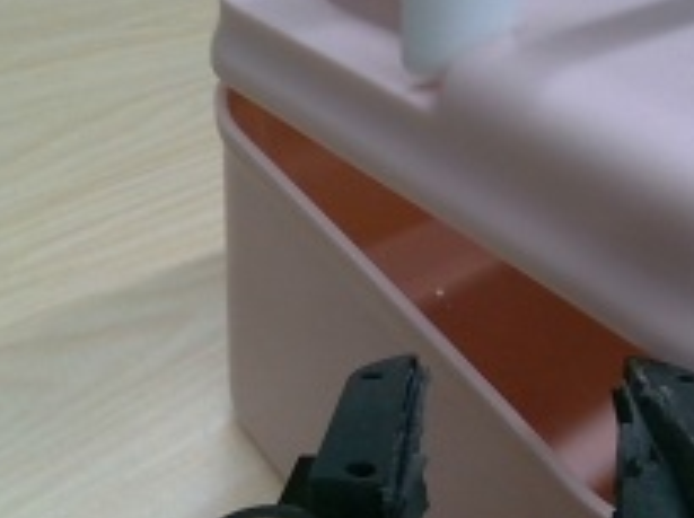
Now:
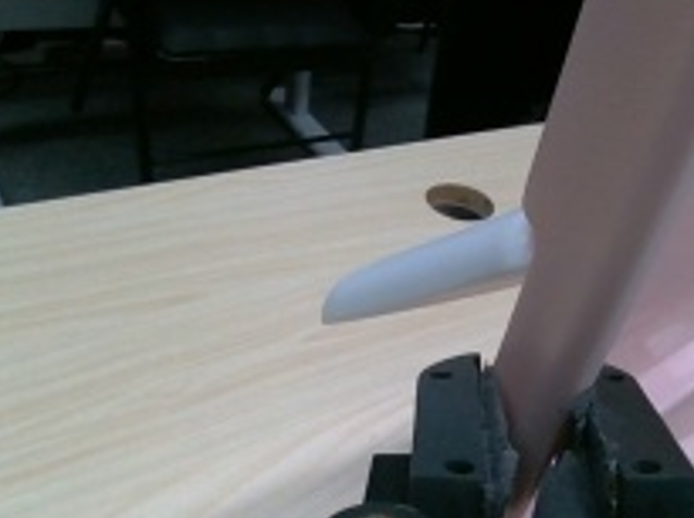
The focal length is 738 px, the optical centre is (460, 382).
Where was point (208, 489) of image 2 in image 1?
[29, 136]
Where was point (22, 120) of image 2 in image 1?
out of view
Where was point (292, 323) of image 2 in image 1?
[113, 14]
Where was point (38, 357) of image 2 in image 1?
out of view
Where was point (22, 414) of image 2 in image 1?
out of view
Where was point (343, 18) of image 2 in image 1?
out of view
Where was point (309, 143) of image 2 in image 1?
out of view
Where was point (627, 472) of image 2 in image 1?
on the gripper
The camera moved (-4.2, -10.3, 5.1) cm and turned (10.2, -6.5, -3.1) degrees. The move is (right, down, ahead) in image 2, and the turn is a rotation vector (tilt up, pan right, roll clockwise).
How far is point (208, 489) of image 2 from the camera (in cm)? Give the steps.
Match in image 1: (29, 136)
Lens distortion: small
Corrected for the turn = (29, 136) rotated by (-10.2, 6.5, 3.1) degrees = (159, 266)
Disparity in y = 266 - 489 = -223 px
Pixels from centre = 266 - 382 = -116 px
Depth = (focal length · move down - pixels from centre · move ahead) / disparity = (738 · (-10.3) - (-116) · 5.1) / (-223) = (-7601.4 - (-591.6)) / (-223) = -7009.8 / (-223) = 31.4 cm
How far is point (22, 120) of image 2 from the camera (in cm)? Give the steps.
Match in image 1: out of view, so can't triangulate
Depth by eye ≈ 164.3 cm
